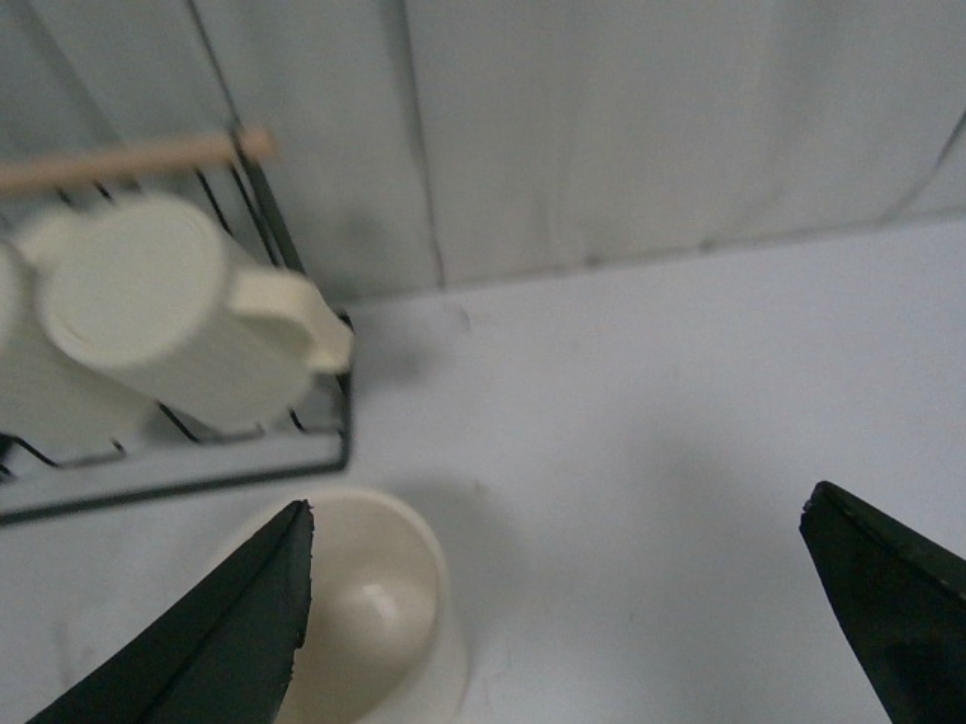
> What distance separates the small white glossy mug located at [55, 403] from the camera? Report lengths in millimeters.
254 millimeters
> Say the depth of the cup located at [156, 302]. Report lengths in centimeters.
21.9 centimeters
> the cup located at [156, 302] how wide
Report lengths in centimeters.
6.7 centimeters
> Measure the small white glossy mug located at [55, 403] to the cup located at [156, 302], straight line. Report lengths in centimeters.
8.2 centimeters
